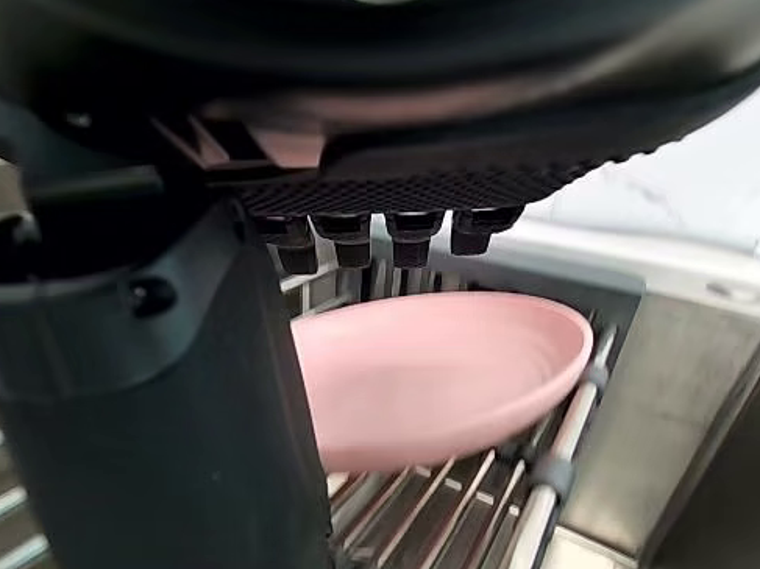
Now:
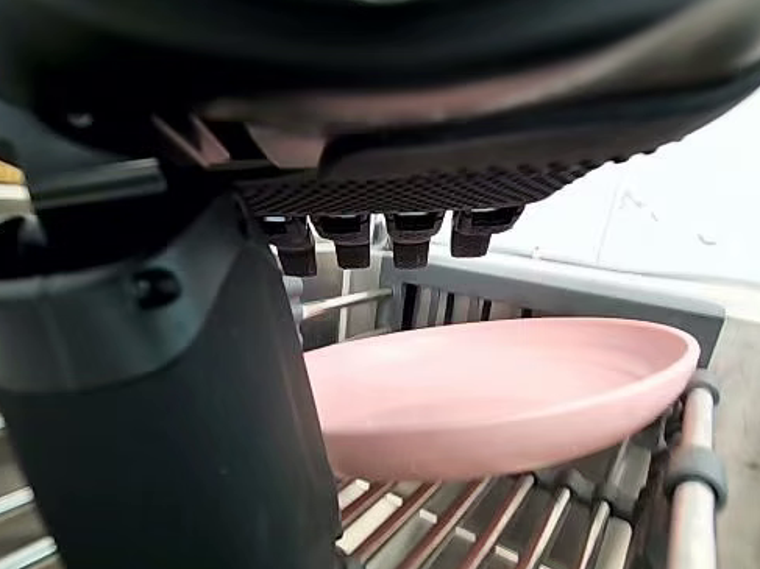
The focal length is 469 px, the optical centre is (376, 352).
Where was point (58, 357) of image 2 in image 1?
on the gripper
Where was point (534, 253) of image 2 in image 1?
hidden
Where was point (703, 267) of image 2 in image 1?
[649, 219]
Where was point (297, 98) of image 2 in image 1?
on the gripper
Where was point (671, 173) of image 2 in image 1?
hidden
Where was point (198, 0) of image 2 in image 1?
on the gripper
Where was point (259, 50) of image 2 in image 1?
on the gripper
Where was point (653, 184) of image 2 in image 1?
hidden
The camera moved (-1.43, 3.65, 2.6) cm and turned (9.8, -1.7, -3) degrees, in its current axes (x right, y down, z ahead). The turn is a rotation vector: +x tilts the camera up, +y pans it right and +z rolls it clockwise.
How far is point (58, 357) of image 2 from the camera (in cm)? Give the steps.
Match in image 1: it moves with the camera, so can't triangulate
Depth ≈ 4.5 cm
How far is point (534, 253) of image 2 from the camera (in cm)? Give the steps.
Match in image 1: hidden, so can't triangulate
Depth ≈ 44.3 cm
